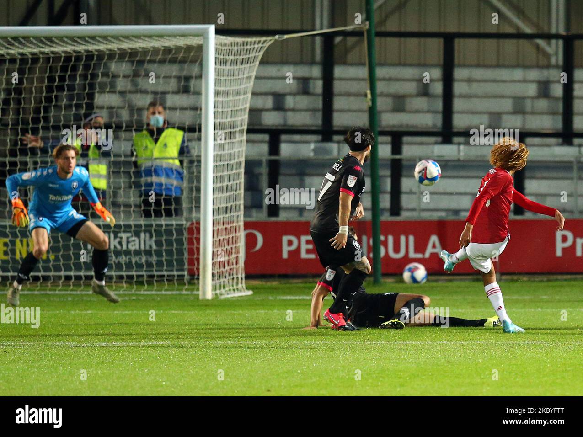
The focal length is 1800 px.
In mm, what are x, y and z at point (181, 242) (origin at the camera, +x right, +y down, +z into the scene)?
(-1578, 350, 25764)

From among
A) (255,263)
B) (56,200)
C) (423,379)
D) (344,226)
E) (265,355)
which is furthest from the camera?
(255,263)

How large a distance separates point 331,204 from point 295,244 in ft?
37.8

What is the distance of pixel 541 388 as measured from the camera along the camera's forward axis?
9.42 m

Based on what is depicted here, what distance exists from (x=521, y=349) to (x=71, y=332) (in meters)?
4.34

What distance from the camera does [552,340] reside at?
1358 cm

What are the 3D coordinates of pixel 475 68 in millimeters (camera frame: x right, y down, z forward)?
(3968, -3243, 38847)

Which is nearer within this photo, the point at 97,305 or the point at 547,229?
the point at 97,305

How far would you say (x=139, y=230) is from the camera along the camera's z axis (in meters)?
25.8

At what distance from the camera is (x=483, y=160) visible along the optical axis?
1092 inches

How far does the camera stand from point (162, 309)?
63.4 ft

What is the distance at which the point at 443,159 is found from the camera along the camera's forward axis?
27.3m

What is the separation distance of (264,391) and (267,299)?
12.5 m

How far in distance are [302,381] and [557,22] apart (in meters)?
31.8

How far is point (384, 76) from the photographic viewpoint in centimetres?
3844

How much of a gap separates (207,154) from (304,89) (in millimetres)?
17299

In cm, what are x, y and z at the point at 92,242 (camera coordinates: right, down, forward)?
(-224, 27, 2019)

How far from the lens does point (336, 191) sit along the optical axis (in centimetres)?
1487

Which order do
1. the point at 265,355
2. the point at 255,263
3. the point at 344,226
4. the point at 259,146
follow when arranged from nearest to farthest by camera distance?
the point at 265,355 < the point at 344,226 < the point at 255,263 < the point at 259,146

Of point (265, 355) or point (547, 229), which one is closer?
point (265, 355)

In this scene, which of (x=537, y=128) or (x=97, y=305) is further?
(x=537, y=128)

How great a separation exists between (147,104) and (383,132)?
6.86 metres

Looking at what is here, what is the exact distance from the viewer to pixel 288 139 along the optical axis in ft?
120
